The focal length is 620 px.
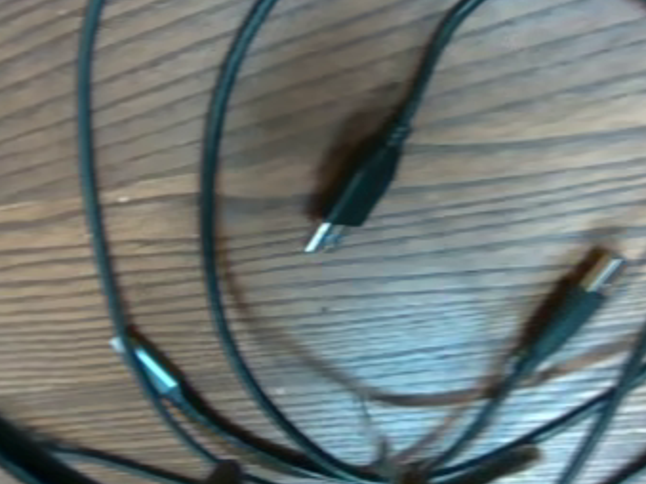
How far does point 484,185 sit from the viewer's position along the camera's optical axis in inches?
7.48

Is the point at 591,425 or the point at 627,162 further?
the point at 591,425

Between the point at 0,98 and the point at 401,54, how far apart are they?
0.414ft

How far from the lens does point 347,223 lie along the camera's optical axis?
0.625 feet

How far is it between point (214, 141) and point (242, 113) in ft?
0.04

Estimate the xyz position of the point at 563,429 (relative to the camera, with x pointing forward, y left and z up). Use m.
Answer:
(0.215, -0.085, -0.066)

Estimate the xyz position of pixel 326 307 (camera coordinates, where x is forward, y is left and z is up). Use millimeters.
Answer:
(211, -1, -23)

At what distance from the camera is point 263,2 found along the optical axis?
178 millimetres

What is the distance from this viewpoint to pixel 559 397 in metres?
0.21

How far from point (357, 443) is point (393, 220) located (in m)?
0.09

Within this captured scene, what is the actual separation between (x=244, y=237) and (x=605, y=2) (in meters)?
0.12

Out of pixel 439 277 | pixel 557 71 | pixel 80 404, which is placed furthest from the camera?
pixel 80 404

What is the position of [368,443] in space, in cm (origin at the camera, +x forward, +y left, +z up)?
(22.9, -1.7, -7.6)

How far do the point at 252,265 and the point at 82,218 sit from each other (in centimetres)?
6.0

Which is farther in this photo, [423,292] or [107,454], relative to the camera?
[107,454]

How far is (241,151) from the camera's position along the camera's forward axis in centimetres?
19.5

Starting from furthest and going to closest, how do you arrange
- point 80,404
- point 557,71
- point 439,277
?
point 80,404, point 439,277, point 557,71

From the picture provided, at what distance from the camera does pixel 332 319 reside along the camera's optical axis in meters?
0.21

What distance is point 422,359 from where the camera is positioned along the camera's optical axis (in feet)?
0.70

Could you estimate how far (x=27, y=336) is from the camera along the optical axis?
230mm

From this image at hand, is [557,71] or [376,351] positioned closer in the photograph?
[557,71]

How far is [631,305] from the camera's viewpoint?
0.650ft

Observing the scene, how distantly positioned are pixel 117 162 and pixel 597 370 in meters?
0.17
